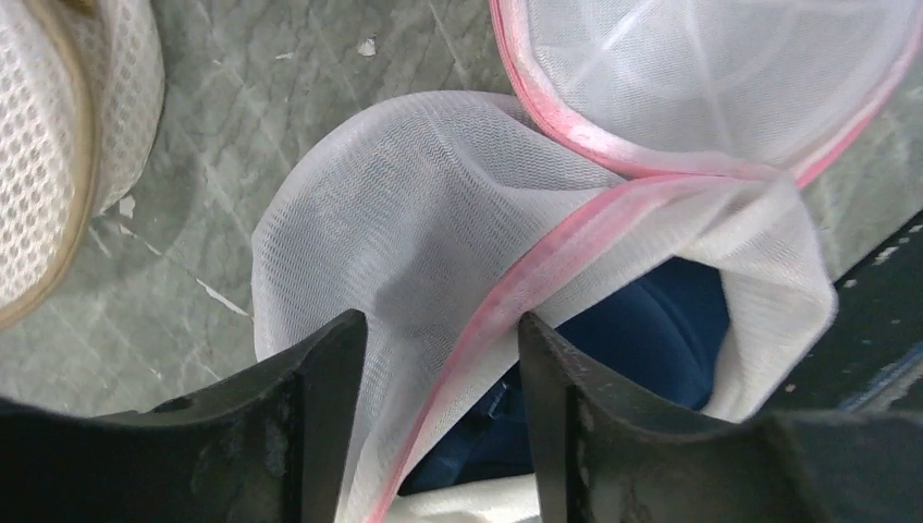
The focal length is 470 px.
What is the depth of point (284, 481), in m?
0.082
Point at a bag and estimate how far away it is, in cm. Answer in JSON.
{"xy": [443, 223], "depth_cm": 14.2}
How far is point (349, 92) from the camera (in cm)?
17.5
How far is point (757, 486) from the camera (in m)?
0.037
